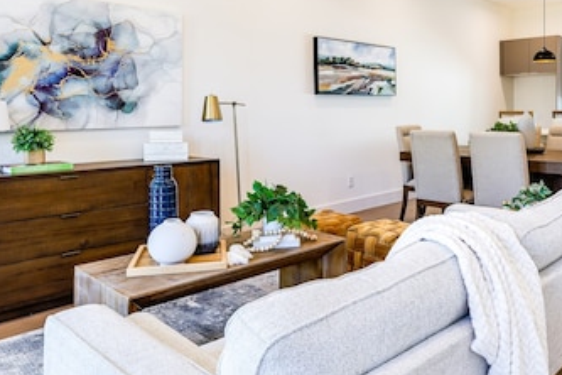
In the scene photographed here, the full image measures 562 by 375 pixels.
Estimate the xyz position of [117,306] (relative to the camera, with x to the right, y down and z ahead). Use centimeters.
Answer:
(-60, 43, 210)

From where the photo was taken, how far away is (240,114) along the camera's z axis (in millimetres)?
4539

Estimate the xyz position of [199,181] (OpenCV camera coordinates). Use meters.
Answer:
(-0.54, -0.06, 3.71)

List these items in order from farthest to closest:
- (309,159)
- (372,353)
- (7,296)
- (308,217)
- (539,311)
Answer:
(309,159) → (7,296) → (308,217) → (539,311) → (372,353)

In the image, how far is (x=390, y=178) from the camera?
6023 millimetres

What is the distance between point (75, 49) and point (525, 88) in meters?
7.09

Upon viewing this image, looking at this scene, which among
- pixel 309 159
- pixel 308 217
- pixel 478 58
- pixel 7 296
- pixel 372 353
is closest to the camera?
pixel 372 353

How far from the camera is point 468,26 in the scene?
23.0 feet

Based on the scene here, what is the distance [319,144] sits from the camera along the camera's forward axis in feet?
17.1

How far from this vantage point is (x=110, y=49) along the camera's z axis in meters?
3.71

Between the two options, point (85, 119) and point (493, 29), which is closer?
point (85, 119)

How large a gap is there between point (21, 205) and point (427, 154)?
2.90 metres

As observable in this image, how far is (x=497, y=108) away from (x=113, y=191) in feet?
21.3

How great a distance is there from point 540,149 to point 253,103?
259cm

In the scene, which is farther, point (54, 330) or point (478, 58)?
point (478, 58)

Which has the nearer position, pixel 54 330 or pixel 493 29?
pixel 54 330

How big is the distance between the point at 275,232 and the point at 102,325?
1.36m

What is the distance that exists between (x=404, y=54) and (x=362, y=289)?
5446 millimetres

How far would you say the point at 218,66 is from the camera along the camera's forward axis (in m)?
4.34

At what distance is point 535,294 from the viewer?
4.37 feet

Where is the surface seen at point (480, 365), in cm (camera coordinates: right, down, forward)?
(50, 44, 126)

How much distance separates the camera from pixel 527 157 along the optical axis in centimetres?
371

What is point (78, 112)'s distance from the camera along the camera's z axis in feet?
11.9
